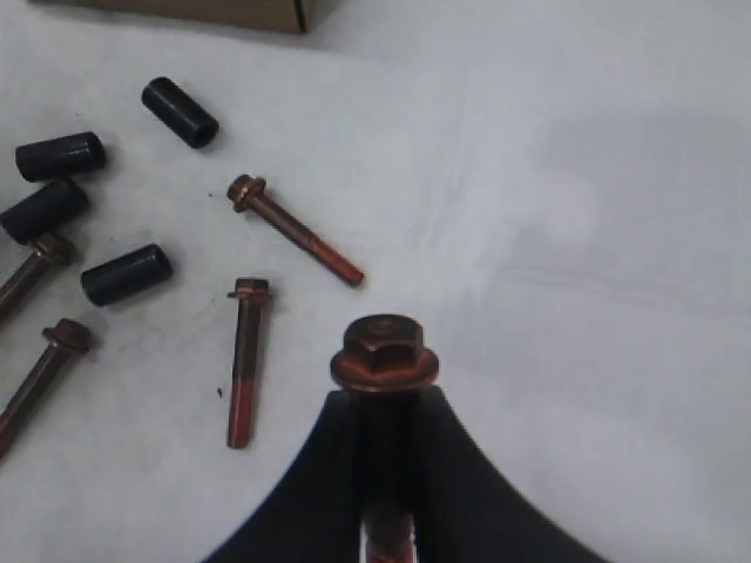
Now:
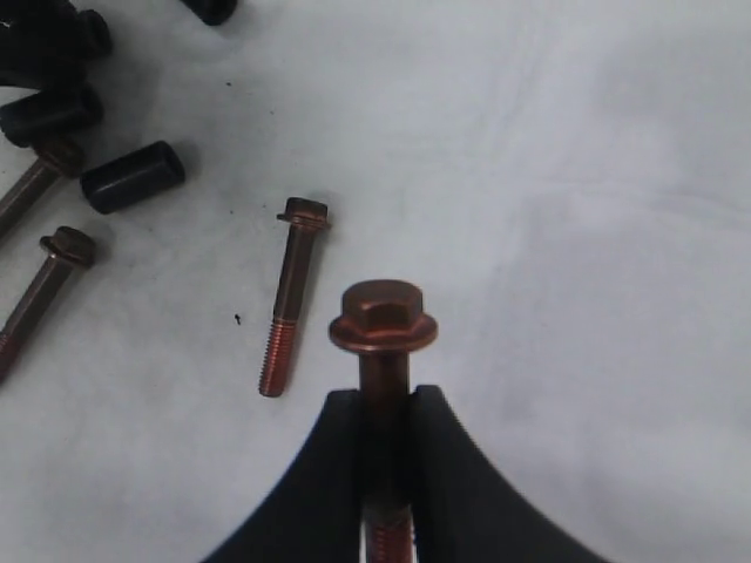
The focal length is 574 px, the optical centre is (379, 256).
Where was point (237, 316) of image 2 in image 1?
[219, 389]
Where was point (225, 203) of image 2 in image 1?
[206, 293]
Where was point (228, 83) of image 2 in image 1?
[209, 195]
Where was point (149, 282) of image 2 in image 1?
[138, 363]
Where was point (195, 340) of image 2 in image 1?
[179, 413]
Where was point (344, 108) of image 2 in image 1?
[306, 214]
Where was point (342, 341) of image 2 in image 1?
moved
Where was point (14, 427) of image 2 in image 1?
[11, 501]
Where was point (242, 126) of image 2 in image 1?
[221, 229]
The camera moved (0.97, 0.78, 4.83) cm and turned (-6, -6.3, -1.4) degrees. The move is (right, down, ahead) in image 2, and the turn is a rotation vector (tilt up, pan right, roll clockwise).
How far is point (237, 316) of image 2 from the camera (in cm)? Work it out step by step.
Match in image 1: (219, 389)
Lens distortion: small
With the camera's turn undone = (219, 389) rotated by (6, 6.3, 1.4) degrees = (285, 321)
Disparity in x = 285 - 237 = 48 px
Pixels from centre = 285 - 379 = -94 px
Depth = (focal length · move right - pixels from centre · move ahead) / disparity = (574 · 0.97 - (-94) · 4.83) / 48 = (556.78 - (-454.02)) / 48 = 1010.8 / 48 = 21.1 cm
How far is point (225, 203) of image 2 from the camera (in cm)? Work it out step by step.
Match in image 1: (206, 293)
Lens distortion: small
With the camera's turn undone = (206, 293) rotated by (6, 6.3, 1.4) degrees = (273, 229)
Disparity in x = 273 - 225 = 48 px
Pixels from centre = 273 - 379 = -106 px
Depth = (focal length · move right - pixels from centre · move ahead) / disparity = (574 · 0.97 - (-106) · 4.83) / 48 = (556.78 - (-511.98)) / 48 = 1068.76 / 48 = 22.3 cm
